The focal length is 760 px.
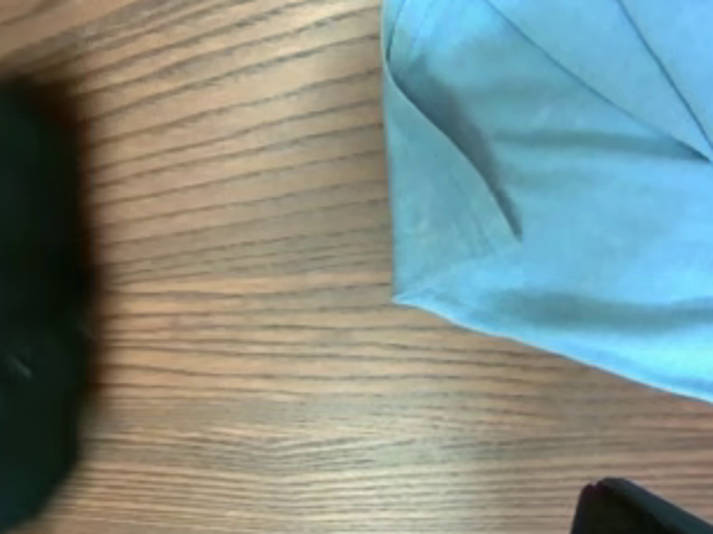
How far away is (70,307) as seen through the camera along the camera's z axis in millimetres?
300

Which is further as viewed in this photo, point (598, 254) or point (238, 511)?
point (238, 511)

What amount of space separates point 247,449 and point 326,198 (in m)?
0.118

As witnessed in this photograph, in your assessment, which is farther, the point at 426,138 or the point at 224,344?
the point at 224,344

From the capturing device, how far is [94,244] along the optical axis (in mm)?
298

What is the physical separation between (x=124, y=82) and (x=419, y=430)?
0.178 m

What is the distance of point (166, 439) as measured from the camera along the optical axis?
32.7cm

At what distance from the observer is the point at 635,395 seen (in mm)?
295

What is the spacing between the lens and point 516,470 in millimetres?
312

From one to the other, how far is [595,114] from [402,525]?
0.182m

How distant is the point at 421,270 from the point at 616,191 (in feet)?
0.227

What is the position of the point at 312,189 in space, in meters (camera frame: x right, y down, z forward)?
(-0.017, -0.029, 0.280)

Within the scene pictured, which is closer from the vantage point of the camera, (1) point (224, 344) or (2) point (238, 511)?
(1) point (224, 344)

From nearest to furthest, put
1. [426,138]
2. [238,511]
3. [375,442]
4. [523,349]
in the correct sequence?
1. [426,138]
2. [523,349]
3. [375,442]
4. [238,511]

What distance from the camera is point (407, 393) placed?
1.002 feet

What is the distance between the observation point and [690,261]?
0.896 ft

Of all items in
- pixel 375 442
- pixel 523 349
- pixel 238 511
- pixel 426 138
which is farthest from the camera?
pixel 238 511

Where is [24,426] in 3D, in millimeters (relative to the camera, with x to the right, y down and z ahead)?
(-140, 68, 302)

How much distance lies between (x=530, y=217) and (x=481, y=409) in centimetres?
7.9

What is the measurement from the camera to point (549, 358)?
294 millimetres

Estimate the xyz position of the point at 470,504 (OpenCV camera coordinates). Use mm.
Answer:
(44, 96, 320)

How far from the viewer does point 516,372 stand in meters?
0.298

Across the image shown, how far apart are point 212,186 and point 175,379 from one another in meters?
0.088
